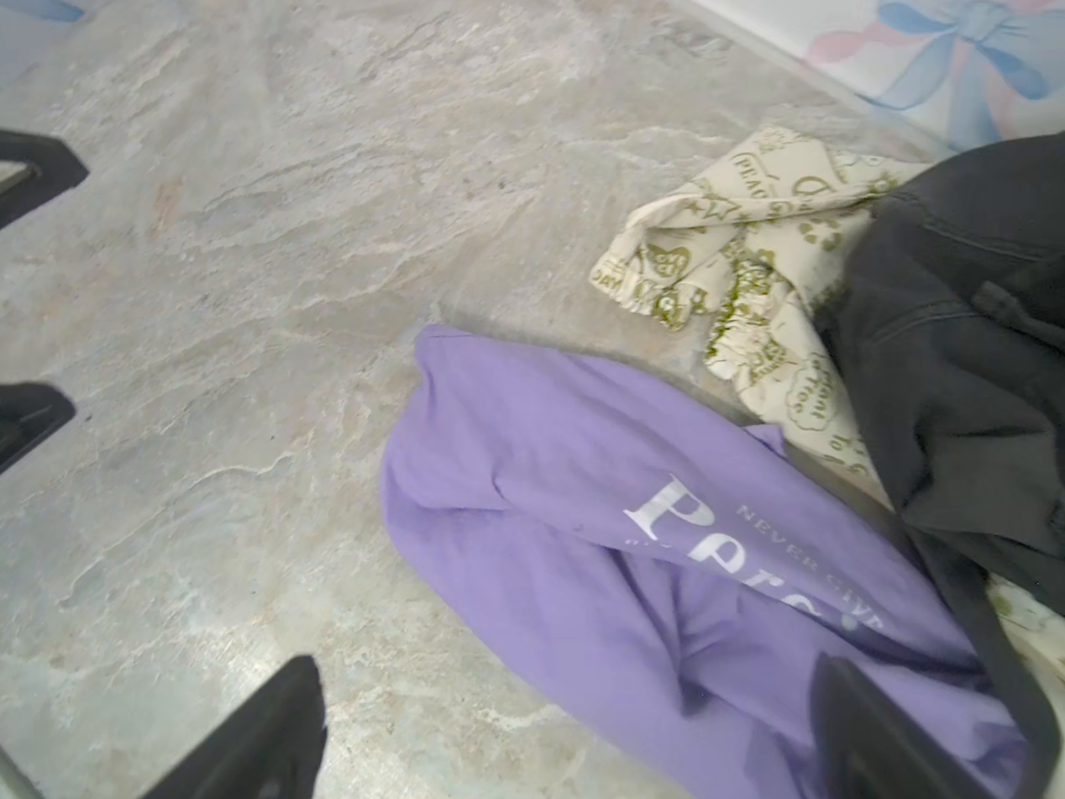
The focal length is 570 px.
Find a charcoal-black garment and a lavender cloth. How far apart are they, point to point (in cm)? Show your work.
Charcoal-black garment: at (1062, 320), depth: about 32.2 cm
Lavender cloth: at (658, 572), depth: about 34.6 cm
Offset across the image: about 26.8 cm
Depth offset = 34.6 - 32.2 = 2.4 cm
Straight-line distance = sqrt(offset across the image^2 + depth offset^2) = sqrt(26.8^2 + 2.4^2) = 26.9 cm
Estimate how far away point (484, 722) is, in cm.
35.3
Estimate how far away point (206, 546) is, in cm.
38.4
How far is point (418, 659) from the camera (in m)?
0.36
